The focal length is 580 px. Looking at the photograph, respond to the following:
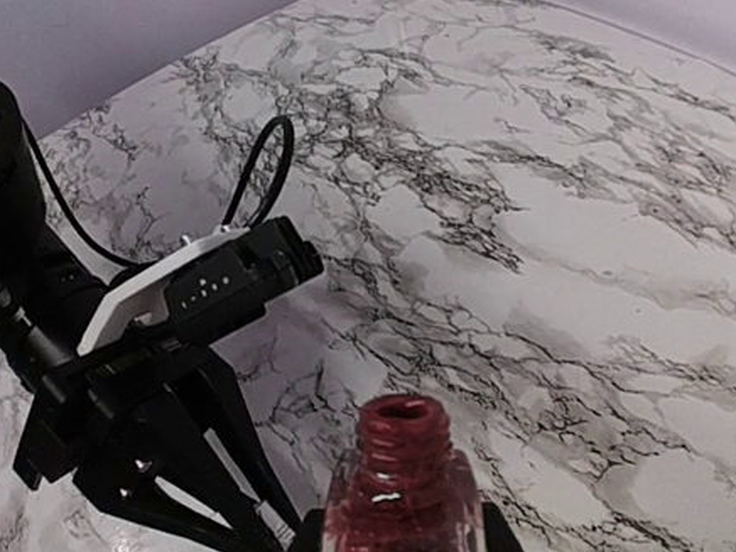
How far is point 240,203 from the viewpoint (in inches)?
18.06

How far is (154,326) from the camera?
213 millimetres

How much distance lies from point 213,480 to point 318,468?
97mm

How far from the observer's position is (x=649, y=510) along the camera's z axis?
242 millimetres

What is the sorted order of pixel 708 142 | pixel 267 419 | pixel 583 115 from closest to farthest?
pixel 267 419 → pixel 708 142 → pixel 583 115

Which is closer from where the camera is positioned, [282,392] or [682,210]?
[282,392]

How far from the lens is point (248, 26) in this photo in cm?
71.3

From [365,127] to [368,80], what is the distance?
83 millimetres

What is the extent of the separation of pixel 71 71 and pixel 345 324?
22.27 inches

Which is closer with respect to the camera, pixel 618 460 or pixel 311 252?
pixel 311 252

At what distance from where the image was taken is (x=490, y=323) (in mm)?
336

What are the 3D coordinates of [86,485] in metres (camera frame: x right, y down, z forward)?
(-0.119, 0.089, 0.217)

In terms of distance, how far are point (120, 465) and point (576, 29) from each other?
0.570 metres

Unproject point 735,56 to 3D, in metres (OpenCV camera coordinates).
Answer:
(0.363, -0.213, 0.467)

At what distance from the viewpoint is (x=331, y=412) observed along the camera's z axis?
31.8 cm

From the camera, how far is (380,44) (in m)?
0.595

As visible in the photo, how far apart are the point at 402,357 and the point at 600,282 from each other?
0.422ft

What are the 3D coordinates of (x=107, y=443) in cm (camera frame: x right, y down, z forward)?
(-10.1, 6.5, 20.4)

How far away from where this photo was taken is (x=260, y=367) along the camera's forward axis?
0.348 meters

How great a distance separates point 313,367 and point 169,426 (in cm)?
14.2

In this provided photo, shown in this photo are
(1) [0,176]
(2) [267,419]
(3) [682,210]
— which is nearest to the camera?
(1) [0,176]

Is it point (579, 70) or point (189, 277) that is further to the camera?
point (579, 70)

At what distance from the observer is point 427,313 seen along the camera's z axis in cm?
35.0
